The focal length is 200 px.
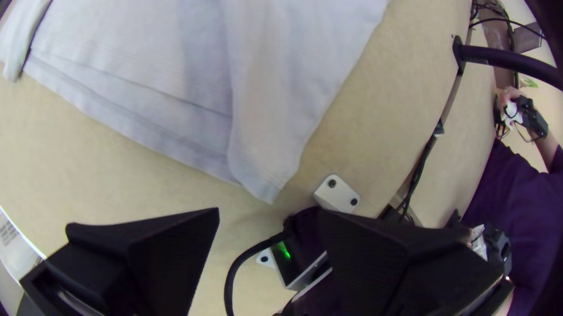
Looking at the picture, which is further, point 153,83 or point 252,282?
point 252,282

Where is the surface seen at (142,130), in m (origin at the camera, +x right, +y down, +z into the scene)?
(-0.088, -0.022, 0.122)

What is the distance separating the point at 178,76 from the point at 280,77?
0.232ft

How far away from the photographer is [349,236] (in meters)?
0.077

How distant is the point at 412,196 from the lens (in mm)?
225

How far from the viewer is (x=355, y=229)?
0.073m

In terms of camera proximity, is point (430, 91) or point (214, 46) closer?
point (214, 46)

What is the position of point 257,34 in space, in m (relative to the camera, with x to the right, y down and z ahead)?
(-0.007, -0.088, 0.119)

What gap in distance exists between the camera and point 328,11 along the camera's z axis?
0.402ft

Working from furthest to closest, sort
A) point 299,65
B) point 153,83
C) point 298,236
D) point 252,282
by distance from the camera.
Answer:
point 252,282 > point 298,236 > point 299,65 > point 153,83

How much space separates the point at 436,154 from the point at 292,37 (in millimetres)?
254

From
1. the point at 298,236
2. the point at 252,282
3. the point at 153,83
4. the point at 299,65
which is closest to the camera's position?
the point at 153,83

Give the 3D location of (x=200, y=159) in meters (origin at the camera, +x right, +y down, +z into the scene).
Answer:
(-0.048, -0.002, 0.141)

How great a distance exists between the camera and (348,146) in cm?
16.9

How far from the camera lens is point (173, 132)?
0.129 m

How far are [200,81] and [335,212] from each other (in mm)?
115

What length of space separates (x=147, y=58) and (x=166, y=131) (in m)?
0.055

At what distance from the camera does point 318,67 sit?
13.8 centimetres

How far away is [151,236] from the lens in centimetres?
5.1

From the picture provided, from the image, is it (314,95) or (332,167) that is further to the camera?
(332,167)

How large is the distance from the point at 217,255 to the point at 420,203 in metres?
0.293

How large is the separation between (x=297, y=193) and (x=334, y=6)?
164 mm

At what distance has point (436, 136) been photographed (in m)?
0.199
